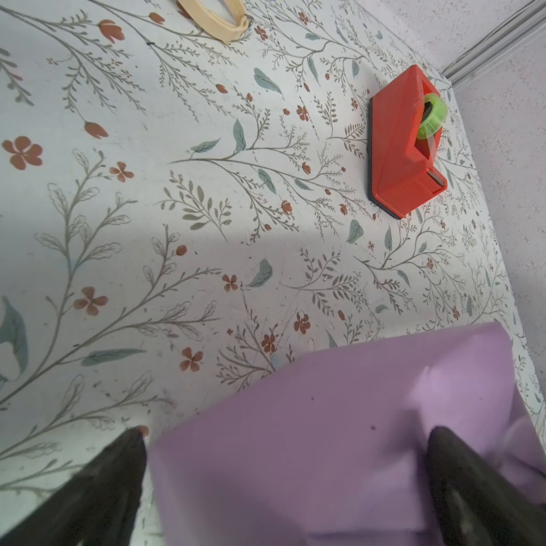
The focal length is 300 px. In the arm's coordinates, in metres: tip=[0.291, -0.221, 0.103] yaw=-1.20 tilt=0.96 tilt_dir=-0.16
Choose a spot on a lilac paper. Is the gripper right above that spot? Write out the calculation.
Lilac paper: pixel (321, 459)
Spot straight below the gripper: (286, 446)
Error right in the picture ≈ -0.001 m
Error up in the picture ≈ -0.001 m
Picture right, in the arm's axes = (cos(yaw), sin(yaw)) = (cos(-1.20), sin(-1.20)) = (0.362, -0.932)
Picture up, in the arm's axes = (-sin(yaw), cos(yaw)) = (0.932, 0.362)
Move = error right × picture right + error up × picture up = -0.001 × (0.362, -0.932) + (-0.001) × (0.932, 0.362) = (-0.001, 0.001) m
Target = tip + move = (0.291, -0.221) + (-0.001, 0.001) = (0.290, -0.220) m
Distance to move = √((-0.001)² + 0.001²) = 0.001 m
Lined up (within 0.02 m)? 0.001 < 0.02, so yes
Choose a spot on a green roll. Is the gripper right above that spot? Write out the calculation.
Green roll: pixel (434, 107)
Spot straight below the gripper: (286, 446)
Error right in the picture ≈ 0.228 m
Error up in the picture ≈ 0.286 m
Picture right, in the arm's axes = (cos(yaw), sin(yaw)) = (cos(-1.20), sin(-1.20)) = (0.362, -0.932)
Picture up, in the arm's axes = (-sin(yaw), cos(yaw)) = (0.932, 0.362)
Move = error right × picture right + error up × picture up = 0.228 × (0.362, -0.932) + 0.286 × (0.932, 0.362) = (0.349, -0.109) m
Target = tip + move = (0.291, -0.221) + (0.349, -0.109) = (0.640, -0.330) m
Distance to move = √(0.349² + (-0.109)²) = 0.366 m
Lined up (within 0.02 m)? 0.366 ≥ 0.02, so no
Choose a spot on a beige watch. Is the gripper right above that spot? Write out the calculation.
Beige watch: pixel (212, 23)
Spot straight below the gripper: (286, 446)
Error right in the picture ≈ -0.006 m
Error up in the picture ≈ 0.271 m
Picture right, in the arm's axes = (cos(yaw), sin(yaw)) = (cos(-1.20), sin(-1.20)) = (0.362, -0.932)
Picture up, in the arm's axes = (-sin(yaw), cos(yaw)) = (0.932, 0.362)
Move = error right × picture right + error up × picture up = -0.006 × (0.362, -0.932) + 0.271 × (0.932, 0.362) = (0.250, 0.104) m
Target = tip + move = (0.291, -0.221) + (0.250, 0.104) = (0.541, -0.117) m
Distance to move = √(0.250² + 0.104²) = 0.271 m
Lined up (within 0.02 m)? 0.271 ≥ 0.02, so no
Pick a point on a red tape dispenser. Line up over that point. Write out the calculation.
Red tape dispenser: pixel (406, 108)
Spot straight below the gripper: (286, 446)
Error right in the picture ≈ 0.209 m
Error up in the picture ≈ 0.290 m
Picture right, in the arm's axes = (cos(yaw), sin(yaw)) = (cos(-1.20), sin(-1.20)) = (0.362, -0.932)
Picture up, in the arm's axes = (-sin(yaw), cos(yaw)) = (0.932, 0.362)
Move = error right × picture right + error up × picture up = 0.209 × (0.362, -0.932) + 0.290 × (0.932, 0.362) = (0.346, -0.090) m
Target = tip + move = (0.291, -0.221) + (0.346, -0.090) = (0.637, -0.311) m
Distance to move = √(0.346² + (-0.090)²) = 0.358 m
Already lined up (within 0.02 m)? 0.358 ≥ 0.02, so no
